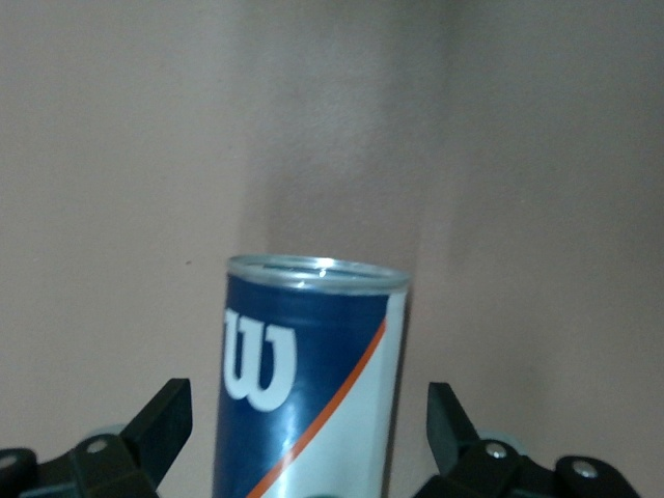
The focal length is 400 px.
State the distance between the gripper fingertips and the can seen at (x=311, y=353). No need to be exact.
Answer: Approximately 0.04 meters.
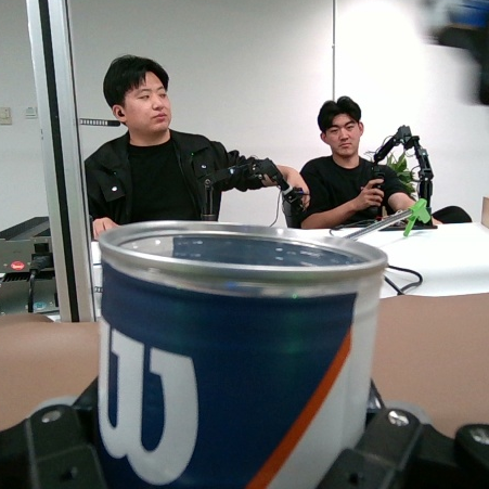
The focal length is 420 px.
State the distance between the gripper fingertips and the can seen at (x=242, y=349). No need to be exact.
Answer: Approximately 0.09 meters.
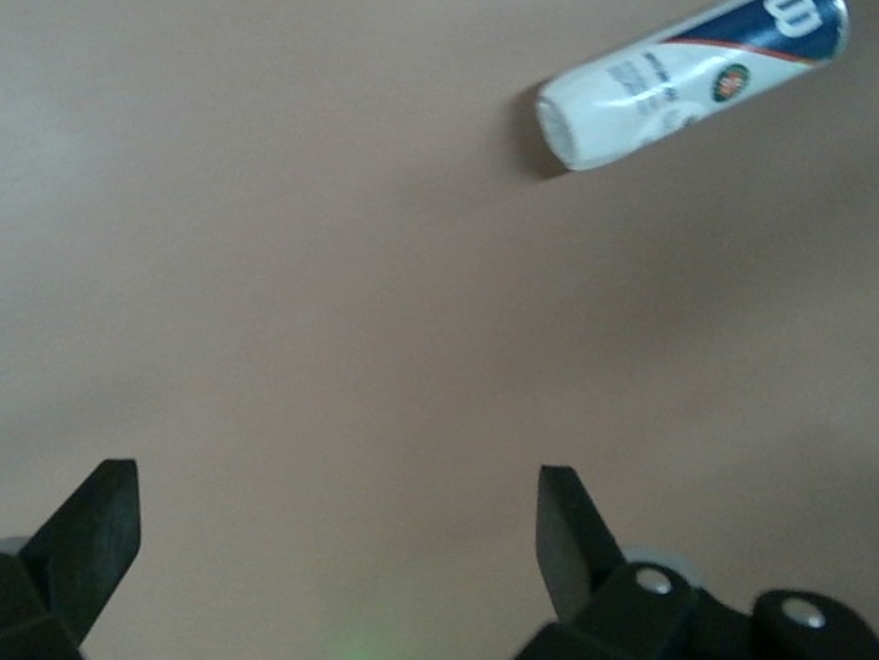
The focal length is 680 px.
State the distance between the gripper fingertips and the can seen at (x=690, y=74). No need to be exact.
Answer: Approximately 0.43 meters.
